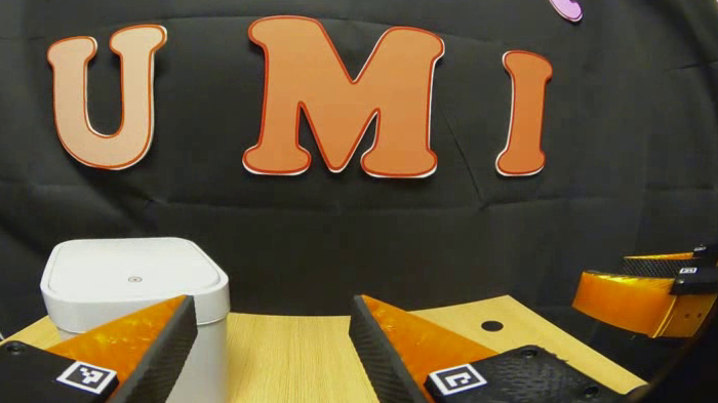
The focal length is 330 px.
What is the Euclidean distance between the desk at (274,368) and the spot at (398,259)? -> 355 mm
Estimate depth: the spot at (177,4). -> 458 mm
Could you tell me how far apart the spot at (413,213) and the spot at (444,269) really are? -> 186 mm
